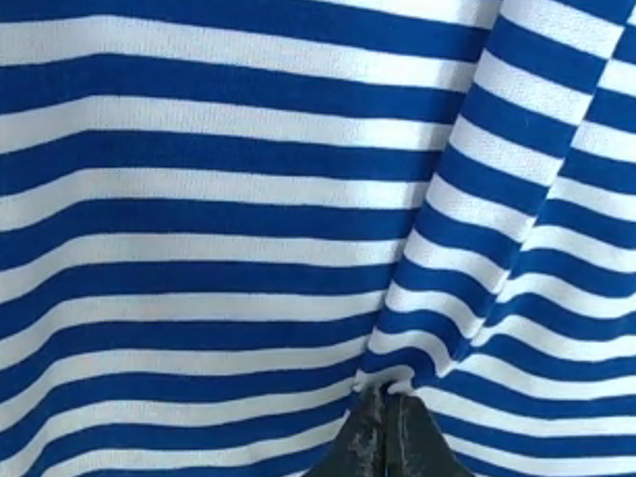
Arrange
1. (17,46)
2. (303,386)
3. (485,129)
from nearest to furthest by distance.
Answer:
(17,46)
(485,129)
(303,386)

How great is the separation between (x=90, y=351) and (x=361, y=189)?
0.157 ft

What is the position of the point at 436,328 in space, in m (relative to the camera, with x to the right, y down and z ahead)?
(0.021, 0.016, 0.140)

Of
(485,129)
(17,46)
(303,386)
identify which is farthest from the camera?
(303,386)

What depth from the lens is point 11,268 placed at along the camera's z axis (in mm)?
111

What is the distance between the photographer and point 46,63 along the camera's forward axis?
103mm

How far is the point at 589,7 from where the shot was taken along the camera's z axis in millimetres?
112

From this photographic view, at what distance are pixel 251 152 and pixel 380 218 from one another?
0.024 metres

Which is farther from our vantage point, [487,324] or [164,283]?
[487,324]

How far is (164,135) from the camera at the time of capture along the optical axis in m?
0.114

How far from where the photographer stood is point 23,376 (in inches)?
4.75

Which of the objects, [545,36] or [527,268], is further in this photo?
[527,268]

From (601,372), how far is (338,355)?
0.177 feet

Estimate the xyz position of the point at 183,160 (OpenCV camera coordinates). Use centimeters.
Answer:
(-1.8, -1.1, 11.6)

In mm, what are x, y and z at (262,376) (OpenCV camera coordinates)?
(-9, 23, 137)

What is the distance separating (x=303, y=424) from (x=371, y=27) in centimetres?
7.2

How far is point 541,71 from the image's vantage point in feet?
0.380

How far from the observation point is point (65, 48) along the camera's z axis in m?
0.104

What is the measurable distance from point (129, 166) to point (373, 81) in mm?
36

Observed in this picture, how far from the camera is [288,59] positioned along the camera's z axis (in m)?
0.114

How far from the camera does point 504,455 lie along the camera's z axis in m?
0.162

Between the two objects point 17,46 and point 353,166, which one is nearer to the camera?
point 17,46
